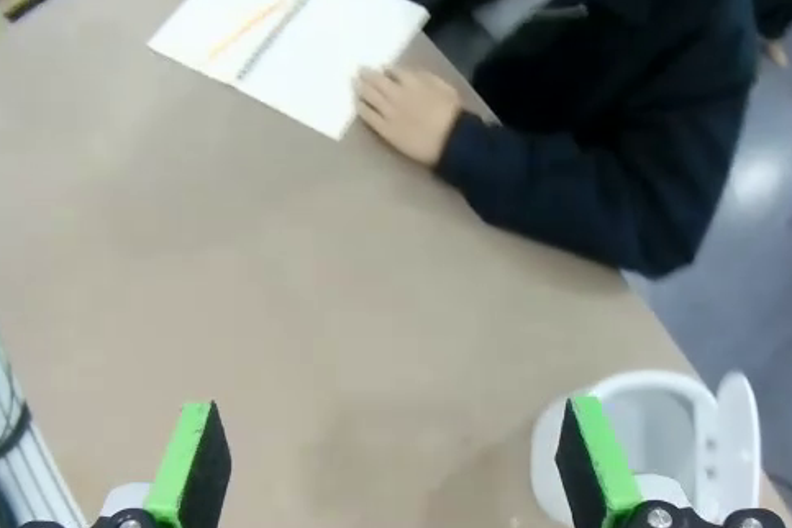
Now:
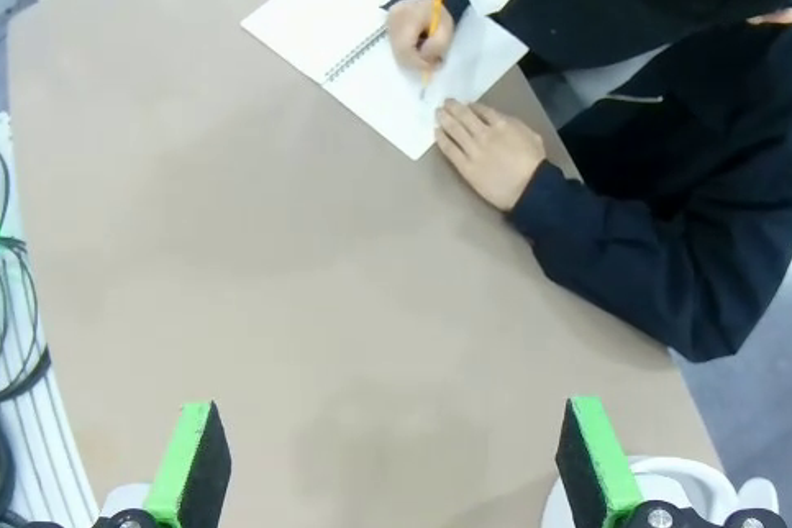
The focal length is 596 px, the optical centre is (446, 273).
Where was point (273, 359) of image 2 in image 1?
[234, 355]
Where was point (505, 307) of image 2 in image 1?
[451, 259]
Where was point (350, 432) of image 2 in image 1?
[321, 411]
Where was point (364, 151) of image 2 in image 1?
[286, 139]
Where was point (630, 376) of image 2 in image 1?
[589, 303]
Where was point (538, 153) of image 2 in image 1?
[453, 103]
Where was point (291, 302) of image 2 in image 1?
[241, 296]
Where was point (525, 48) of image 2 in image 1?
[427, 14]
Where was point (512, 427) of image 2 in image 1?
[481, 375]
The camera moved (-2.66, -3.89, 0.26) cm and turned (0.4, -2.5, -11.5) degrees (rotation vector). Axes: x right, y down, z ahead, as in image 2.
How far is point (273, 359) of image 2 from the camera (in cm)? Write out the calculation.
Match in image 1: (234, 355)
Lens distortion: too large to triangulate
Depth ≈ 54.1 cm
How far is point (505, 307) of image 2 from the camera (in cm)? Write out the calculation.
Match in image 1: (451, 259)
Lens distortion: small
Corrected for the turn = (451, 259) rotated by (-0.4, 2.5, 11.5) degrees = (479, 267)
Shift in y = 267 − 307 = -40 px
Pixels from centre = 267 − 273 = -6 px
Depth = (focal length × move down − pixels from centre × move ahead) ÷ shift = (596 × (-3.89) − (-6) × 0.26) ÷ (-40) = (-2318.44 − (-1.56)) ÷ (-40) = -2316.88 ÷ (-40) = 57.9 cm
